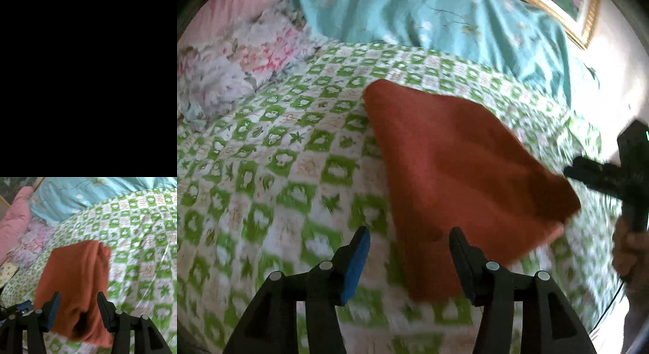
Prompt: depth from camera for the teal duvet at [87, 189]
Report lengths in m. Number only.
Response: 0.33

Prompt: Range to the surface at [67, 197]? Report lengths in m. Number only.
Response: 0.39

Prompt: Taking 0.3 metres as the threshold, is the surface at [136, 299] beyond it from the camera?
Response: No

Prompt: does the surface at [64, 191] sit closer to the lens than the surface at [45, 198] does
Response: Yes

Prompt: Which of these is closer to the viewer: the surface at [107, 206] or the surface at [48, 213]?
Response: surface at [107, 206]

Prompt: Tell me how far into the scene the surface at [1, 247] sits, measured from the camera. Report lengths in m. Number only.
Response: 0.44

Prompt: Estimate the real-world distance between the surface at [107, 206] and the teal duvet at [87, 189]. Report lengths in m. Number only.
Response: 0.13

